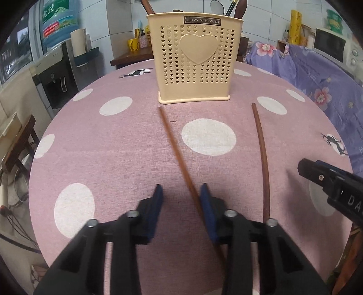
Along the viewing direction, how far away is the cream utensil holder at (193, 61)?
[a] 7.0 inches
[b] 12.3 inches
[a] 7.0 inches

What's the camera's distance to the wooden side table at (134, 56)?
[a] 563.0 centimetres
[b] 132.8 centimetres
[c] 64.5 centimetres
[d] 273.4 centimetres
[c] 64.5 centimetres

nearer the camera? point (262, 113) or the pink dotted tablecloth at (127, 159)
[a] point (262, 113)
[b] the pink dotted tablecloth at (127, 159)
[b] the pink dotted tablecloth at (127, 159)

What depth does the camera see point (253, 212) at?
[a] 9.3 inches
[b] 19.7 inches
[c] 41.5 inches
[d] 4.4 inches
[d] 4.4 inches

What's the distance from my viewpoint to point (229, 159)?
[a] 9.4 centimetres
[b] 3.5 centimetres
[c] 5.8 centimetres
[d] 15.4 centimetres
[d] 15.4 centimetres

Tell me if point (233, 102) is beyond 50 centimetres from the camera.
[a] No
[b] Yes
[a] No

